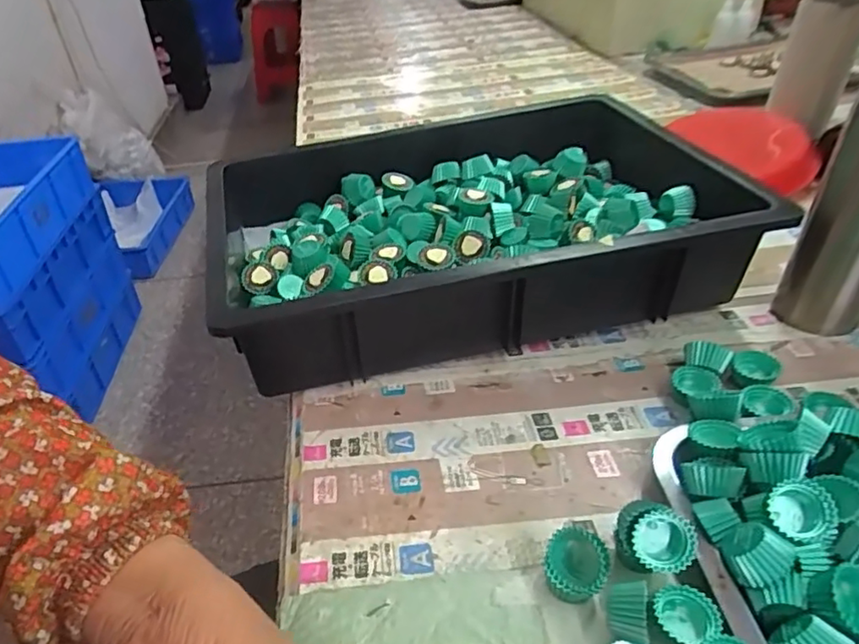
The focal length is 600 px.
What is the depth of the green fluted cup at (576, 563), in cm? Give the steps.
Edge pixels: (576, 523), (576, 603)
True size ≈ 4.4 cm
Size in pixels = 603 − 523 = 80 px
Depth = focal length × true size / size in pixels = 600 × 4.4 / 80 = 33.0 cm
